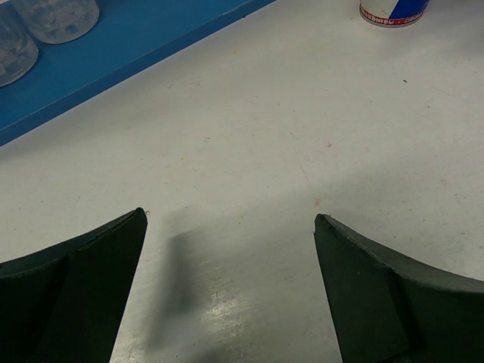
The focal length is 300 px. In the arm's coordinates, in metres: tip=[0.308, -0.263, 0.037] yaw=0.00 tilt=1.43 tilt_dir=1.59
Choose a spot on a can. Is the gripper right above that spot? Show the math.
Can: at (386, 13)
Going straight down, the gripper lands at: (235, 237)
Gap right in the image ≈ 0.119 m
Gap up in the image ≈ 0.178 m
Image right, in the arm's axes = (cos(yaw), sin(yaw)) = (cos(0.00), sin(0.00)) = (1.000, 0.000)
Image up, in the arm's axes = (-sin(yaw), cos(yaw)) = (0.000, 1.000)
Move = gap right × image right + gap up × image up = 0.119 × (1.000, 0.000) + 0.178 × (0.000, 1.000) = (0.119, 0.178) m
Goal = tip + move = (0.308, -0.263) + (0.119, 0.178) = (0.427, -0.085) m
Distance to move = √(0.119² + 0.178²) = 0.214 m
Lined up (within 0.02 m)? 0.214 ≥ 0.02, so no
